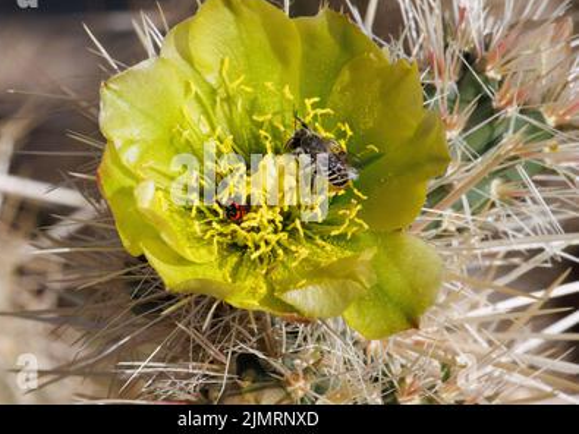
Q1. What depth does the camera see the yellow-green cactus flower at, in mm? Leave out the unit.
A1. 198

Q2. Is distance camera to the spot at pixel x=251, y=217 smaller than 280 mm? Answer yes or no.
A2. Yes

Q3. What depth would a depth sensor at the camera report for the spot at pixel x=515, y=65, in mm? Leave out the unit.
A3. 206

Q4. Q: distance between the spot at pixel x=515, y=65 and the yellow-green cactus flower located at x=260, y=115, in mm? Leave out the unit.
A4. 39

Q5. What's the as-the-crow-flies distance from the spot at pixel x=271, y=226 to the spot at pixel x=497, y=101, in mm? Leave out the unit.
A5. 40

